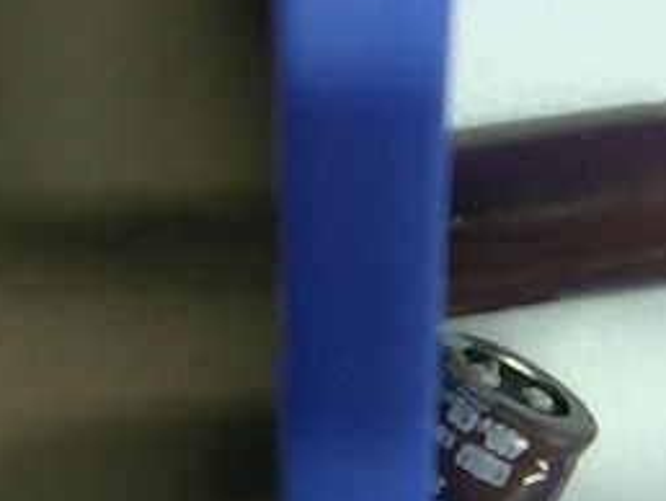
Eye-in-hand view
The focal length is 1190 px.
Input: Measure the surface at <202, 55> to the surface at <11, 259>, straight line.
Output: 6.8 centimeters
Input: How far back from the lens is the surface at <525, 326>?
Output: 31.8 centimeters
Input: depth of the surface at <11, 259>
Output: 28.7 centimeters
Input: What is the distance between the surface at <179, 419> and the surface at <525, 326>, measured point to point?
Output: 9.3 centimeters
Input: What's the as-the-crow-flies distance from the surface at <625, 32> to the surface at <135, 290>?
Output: 13.9 centimeters
